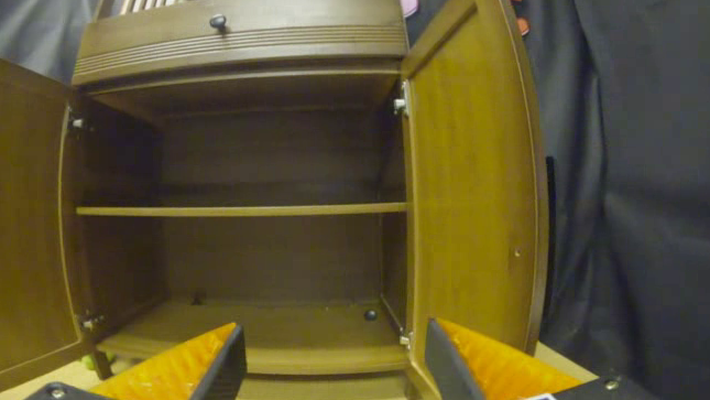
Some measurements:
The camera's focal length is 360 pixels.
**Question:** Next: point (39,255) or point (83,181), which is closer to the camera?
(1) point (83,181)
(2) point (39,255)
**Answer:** (2)

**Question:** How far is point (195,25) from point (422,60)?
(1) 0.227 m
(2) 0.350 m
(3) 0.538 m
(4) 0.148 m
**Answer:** (2)

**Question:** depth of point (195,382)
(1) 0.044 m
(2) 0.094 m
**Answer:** (2)

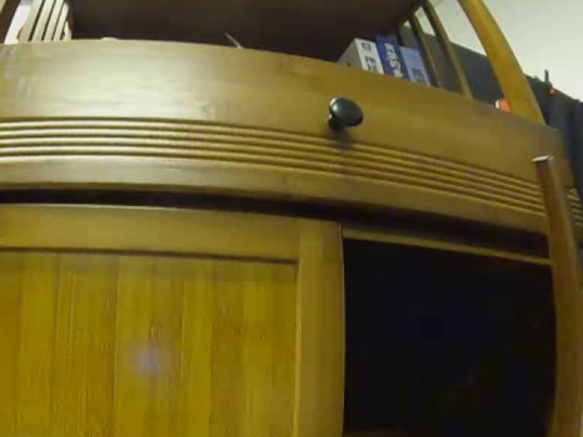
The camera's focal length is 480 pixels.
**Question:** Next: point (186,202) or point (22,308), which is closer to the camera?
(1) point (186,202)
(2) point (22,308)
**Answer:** (2)

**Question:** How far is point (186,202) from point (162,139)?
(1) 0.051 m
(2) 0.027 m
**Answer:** (1)

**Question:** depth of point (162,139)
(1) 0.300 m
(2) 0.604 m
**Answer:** (1)

